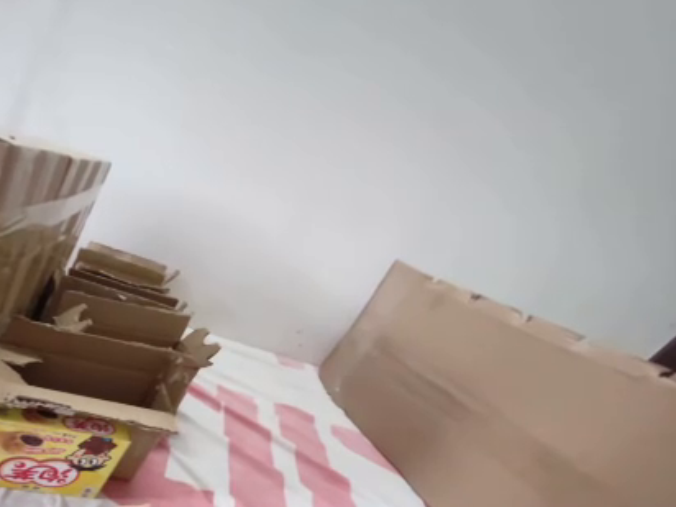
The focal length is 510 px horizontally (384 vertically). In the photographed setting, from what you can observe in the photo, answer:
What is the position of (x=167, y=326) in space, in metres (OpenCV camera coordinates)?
(-0.258, 0.137, 0.759)

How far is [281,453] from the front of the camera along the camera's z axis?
779mm

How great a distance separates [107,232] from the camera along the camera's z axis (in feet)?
4.106

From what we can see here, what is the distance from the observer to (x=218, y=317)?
136.7 centimetres

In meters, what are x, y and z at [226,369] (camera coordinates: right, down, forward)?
(-0.240, 0.331, 1.108)

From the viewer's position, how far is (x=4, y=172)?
1.114 ft

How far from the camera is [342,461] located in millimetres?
865

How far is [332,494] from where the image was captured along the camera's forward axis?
2.376ft

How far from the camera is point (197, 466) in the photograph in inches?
24.80

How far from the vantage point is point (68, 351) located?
1.776ft

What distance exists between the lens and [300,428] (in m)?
0.929

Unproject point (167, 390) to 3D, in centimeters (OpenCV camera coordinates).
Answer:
(-19.8, 20.8, 56.9)
